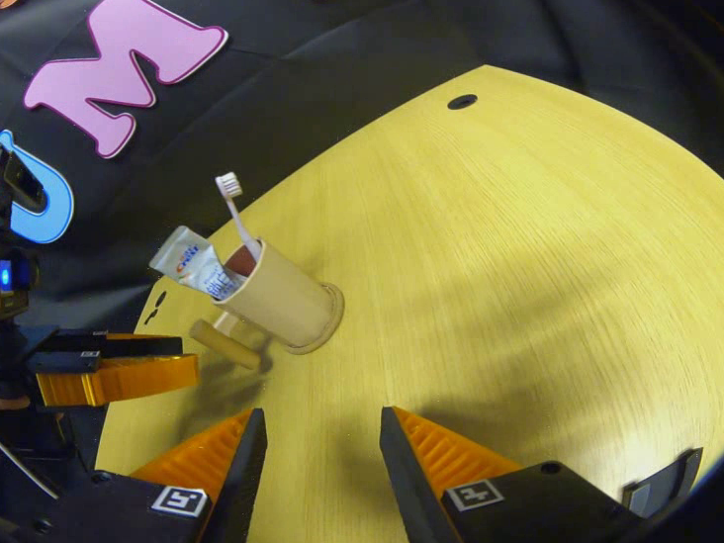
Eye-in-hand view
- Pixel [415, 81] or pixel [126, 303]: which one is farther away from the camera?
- Pixel [126, 303].
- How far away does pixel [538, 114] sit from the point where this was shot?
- 31.5cm.
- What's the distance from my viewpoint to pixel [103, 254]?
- 63.9cm.
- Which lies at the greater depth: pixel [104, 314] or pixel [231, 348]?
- Pixel [104, 314].
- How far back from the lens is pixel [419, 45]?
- 43.6cm.
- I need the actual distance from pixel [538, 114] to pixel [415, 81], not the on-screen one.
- 29.5cm.
